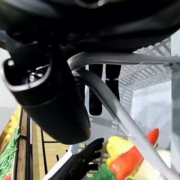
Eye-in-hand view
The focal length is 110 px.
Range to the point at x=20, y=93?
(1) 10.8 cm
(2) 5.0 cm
(2) 5.0 cm

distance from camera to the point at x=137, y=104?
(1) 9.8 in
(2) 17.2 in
(2) 17.2 in

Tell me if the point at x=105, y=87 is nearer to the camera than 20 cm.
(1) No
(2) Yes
(2) Yes

